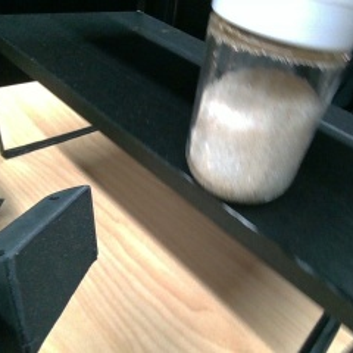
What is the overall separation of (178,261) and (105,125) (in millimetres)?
142

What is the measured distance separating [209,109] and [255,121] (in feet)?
0.073

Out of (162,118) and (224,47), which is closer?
(224,47)

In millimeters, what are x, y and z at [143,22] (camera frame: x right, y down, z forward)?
(-36, -171, 360)

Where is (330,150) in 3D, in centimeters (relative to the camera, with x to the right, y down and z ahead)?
(10.3, -1.7, 20.4)

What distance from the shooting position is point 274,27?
0.114 meters

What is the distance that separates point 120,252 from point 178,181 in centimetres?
14.0

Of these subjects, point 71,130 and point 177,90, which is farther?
point 71,130

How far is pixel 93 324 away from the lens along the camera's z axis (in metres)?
0.234

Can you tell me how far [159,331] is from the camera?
0.768 ft

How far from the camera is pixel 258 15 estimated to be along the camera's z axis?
0.377 ft

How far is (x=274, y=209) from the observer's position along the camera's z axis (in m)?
0.154

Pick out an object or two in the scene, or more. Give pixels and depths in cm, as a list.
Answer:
- jar (265, 103): 12.9 cm

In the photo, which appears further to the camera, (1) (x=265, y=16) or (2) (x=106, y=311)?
(2) (x=106, y=311)

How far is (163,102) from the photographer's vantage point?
0.732ft

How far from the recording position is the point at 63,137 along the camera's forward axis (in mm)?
409

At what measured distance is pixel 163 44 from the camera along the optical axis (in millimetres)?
314

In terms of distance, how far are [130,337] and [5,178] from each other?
0.698ft
